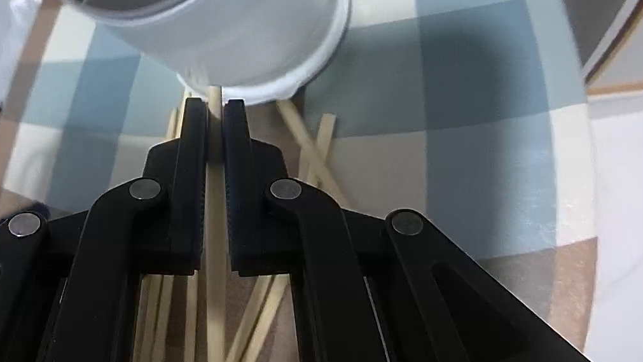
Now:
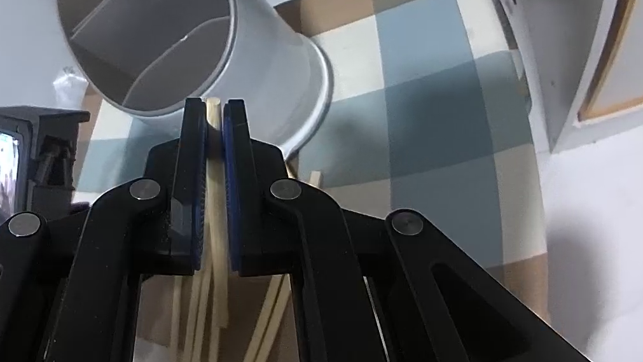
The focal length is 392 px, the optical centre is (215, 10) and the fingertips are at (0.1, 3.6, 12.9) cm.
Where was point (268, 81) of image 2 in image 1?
out of view
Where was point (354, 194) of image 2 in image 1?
[377, 148]
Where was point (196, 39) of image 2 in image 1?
out of view
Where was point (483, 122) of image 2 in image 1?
[537, 71]
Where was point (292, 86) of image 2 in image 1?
[310, 1]
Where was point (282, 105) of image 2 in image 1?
[295, 23]
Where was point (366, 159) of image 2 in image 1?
[393, 104]
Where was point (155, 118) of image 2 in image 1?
[128, 23]
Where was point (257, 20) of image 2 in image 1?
out of view
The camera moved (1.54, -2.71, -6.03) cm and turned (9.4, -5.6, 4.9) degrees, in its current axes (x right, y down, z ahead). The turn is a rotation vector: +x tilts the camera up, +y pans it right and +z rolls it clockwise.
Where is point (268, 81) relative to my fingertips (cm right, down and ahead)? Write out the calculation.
Same point in image 1: out of view, so can't triangulate
Depth by eye ≈ 21.5 cm
Right of the camera = (x - centre x) * depth / focal length = (268 - 215) * 21.5 / 392 = 2.9 cm
Down from the camera = (y - centre y) * depth / focal length = (81 - 10) * 21.5 / 392 = 3.9 cm
From the fingertips = (right, down, depth) - fingertips = (2.9, 3.9, 21.5) - (0.1, 3.6, 12.9) = (2.8, 0.3, 8.6) cm
Would closing now pinch that exact spot? no
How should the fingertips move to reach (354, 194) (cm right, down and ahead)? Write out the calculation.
Same point in image 1: (377, 148)
Lens distortion: noticeable, but triangulation still works here
With the camera's turn undone = (377, 148) rotated by (-9.4, 5.6, -4.9) degrees = (454, 216)
Parallax in x = 454 - 354 = 100 px
Pixels from centre = 454 - 215 = 239 px
Depth = (focal length * move right - pixels from centre * move ahead) / parallax = (392 * 1.54 - 239 * (-6.03)) / 100 = (603.68 - (-1441.17)) / 100 = 2044.85 / 100 = 20.4 cm
Right of the camera ≈ 8.3 cm
Down from the camera ≈ 11.0 cm
From the fingertips = (right, down, depth) - fingertips = (8.3, 11.0, 20.4) - (0.1, 3.6, 12.9) = (8.2, 7.4, 7.5) cm
Would closing now pinch that exact spot? no
